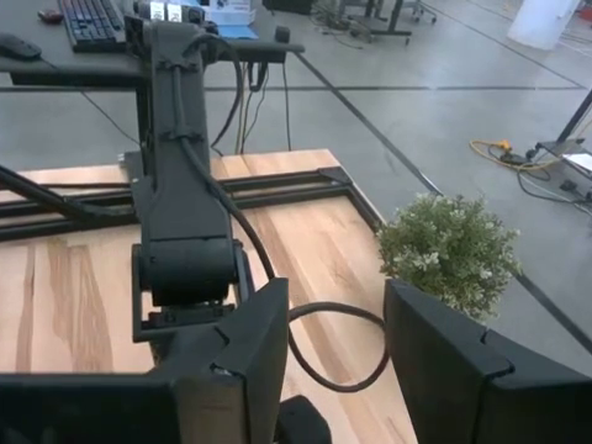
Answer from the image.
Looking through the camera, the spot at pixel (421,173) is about 2.62 m away.
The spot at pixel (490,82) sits 4.10 m from the camera.
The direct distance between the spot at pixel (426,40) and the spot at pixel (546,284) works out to 3.79 m.
